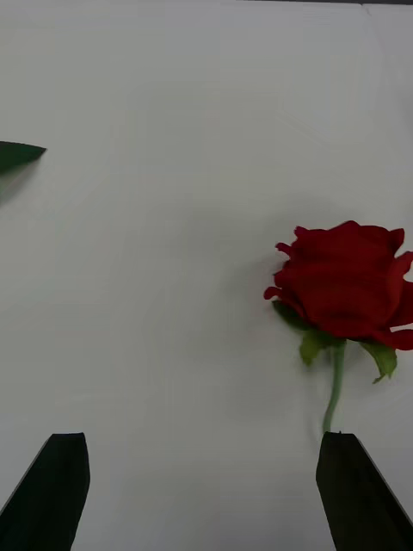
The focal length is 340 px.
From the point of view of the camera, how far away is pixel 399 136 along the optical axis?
0.912 ft

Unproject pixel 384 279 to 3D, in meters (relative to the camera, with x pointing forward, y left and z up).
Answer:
(0.170, -0.091, -0.002)

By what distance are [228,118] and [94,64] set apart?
4.17 inches

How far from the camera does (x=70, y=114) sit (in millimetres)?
232

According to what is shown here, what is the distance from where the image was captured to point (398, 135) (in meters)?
0.278

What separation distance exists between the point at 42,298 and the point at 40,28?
0.201m

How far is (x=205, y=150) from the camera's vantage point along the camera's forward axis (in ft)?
0.796

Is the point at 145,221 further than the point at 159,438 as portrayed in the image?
Yes

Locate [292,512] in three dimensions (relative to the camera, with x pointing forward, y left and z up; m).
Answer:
(0.193, -0.050, -0.137)

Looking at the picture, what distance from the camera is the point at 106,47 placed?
0.250 m

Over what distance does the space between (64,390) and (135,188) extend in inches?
5.21

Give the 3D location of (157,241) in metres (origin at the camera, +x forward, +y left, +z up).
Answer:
(0.220, 0.030, 0.022)

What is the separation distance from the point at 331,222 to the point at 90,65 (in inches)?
8.27

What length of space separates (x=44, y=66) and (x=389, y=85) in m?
0.281

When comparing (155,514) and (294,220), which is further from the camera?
(294,220)

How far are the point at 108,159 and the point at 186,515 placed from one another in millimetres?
222

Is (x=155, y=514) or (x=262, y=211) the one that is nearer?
(x=155, y=514)

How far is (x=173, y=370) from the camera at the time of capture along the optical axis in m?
0.201

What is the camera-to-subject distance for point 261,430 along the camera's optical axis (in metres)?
0.201

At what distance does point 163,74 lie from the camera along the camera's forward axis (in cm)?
25.3

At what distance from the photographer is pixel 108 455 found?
184 mm
